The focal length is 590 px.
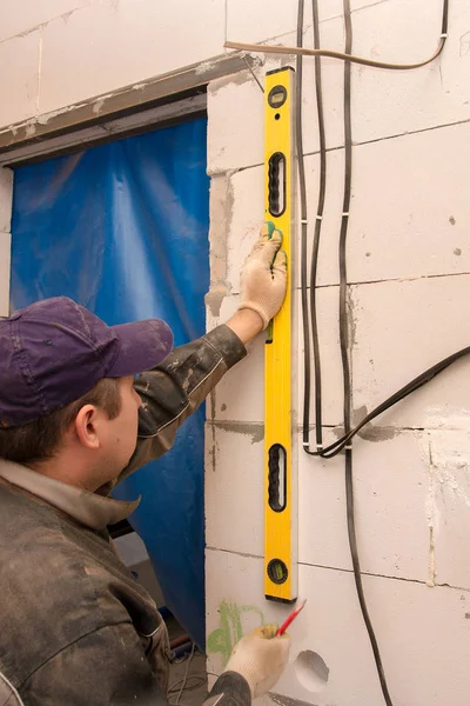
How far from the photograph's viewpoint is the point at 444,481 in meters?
1.21

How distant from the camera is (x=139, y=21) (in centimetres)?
171

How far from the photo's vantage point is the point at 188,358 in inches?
55.0

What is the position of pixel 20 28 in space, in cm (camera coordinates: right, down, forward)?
(-72, -109, 199)

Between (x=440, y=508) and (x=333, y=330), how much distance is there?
0.44 meters

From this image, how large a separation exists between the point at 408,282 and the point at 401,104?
39 cm

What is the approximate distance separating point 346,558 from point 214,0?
144 centimetres

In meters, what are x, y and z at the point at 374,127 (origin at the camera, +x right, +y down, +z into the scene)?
(0.31, -0.50, 1.31)

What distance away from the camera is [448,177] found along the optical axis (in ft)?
4.00

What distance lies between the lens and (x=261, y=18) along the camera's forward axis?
1476 millimetres

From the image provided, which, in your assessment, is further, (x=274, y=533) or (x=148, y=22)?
(x=148, y=22)

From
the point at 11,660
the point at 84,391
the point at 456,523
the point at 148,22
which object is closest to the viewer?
the point at 11,660

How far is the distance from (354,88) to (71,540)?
1111 mm

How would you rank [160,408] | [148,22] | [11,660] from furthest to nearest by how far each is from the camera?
[148,22], [160,408], [11,660]

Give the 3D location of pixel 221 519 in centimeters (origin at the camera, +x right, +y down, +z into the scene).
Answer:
(-3, 42, 150)

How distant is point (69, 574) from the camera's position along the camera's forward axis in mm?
843

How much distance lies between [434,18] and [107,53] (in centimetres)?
98

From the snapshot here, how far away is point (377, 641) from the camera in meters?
1.26

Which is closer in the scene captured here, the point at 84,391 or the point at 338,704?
the point at 84,391

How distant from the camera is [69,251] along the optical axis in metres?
2.01

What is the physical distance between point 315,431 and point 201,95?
98 cm

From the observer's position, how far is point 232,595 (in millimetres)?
1472

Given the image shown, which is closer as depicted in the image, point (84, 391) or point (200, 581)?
point (84, 391)
